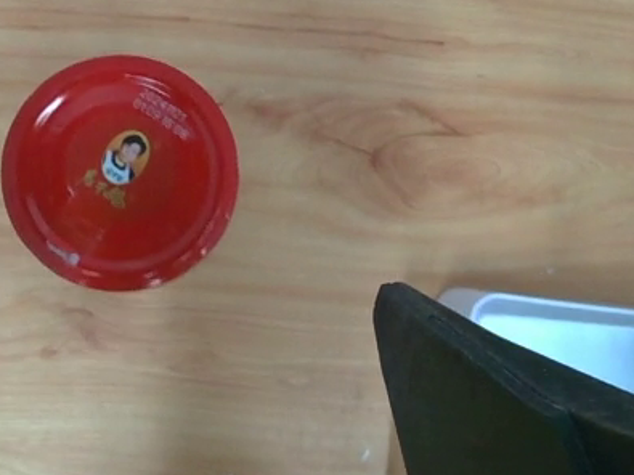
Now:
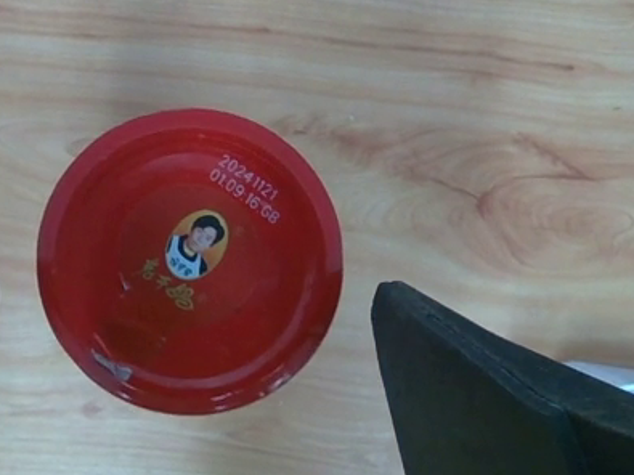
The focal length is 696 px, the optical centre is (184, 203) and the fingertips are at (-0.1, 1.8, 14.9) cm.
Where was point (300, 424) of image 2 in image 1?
[232, 355]
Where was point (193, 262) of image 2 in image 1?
[123, 170]
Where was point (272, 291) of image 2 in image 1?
[186, 190]
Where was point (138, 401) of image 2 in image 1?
[87, 285]
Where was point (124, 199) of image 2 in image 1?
[66, 128]
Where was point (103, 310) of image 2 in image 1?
[54, 215]
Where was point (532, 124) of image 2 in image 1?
[412, 91]
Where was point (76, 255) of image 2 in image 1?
[30, 177]
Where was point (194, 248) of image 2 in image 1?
[124, 160]
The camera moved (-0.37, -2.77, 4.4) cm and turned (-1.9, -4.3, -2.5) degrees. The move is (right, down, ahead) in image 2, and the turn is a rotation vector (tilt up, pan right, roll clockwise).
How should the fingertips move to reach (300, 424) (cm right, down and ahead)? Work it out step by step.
Match in image 1: (232, 355)
Lens distortion: small
With the camera's turn undone = (232, 355) rotated by (1.9, 4.3, 2.5) degrees = (278, 335)
Shift in y = 335 - 424 = -89 px
Pixels from centre = 335 - 203 = 132 px
Depth = (focal length * move down - pixels from centre * move ahead) / shift = (696 * (-2.77) - 132 * 4.4) / (-89) = (-1927.92 - 580.8) / (-89) = -2508.72 / (-89) = 28.2 cm
Right of the camera = (x - centre x) * depth / focal length = (300 - 184) * 28.2 / 696 = 4.7 cm
Down from the camera = (y - centre y) * depth / focal length = (424 - 203) * 28.2 / 696 = 9.0 cm
Offset = (right, down, depth) - fingertips = (4.7, 9.0, 28.2) - (-0.1, 1.8, 14.9) = (4.8, 7.2, 13.3) cm
Would the fingertips close on that exact spot? no
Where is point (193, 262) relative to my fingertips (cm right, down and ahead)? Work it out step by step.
Match in image 1: (123, 170)
Lens distortion: small
With the camera's turn undone = (123, 170) rotated by (1.9, 4.3, 2.5) degrees = (177, 145)
Shift in y = 145 - 262 = -117 px
Pixels from centre = 145 - 203 = -58 px
Depth = (focal length * move down - pixels from centre * move ahead) / shift = (696 * (-2.77) - (-58) * 4.4) / (-117) = (-1927.92 - (-255.2)) / (-117) = -1672.72 / (-117) = 14.3 cm
Right of the camera = (x - centre x) * depth / focal length = (193 - 184) * 14.3 / 696 = 0.2 cm
Down from the camera = (y - centre y) * depth / focal length = (262 - 203) * 14.3 / 696 = 1.2 cm
Offset = (right, down, depth) - fingertips = (0.2, 1.2, 14.3) - (-0.1, 1.8, 14.9) = (0.3, -0.6, -0.6) cm
Would the fingertips close on that exact spot? yes
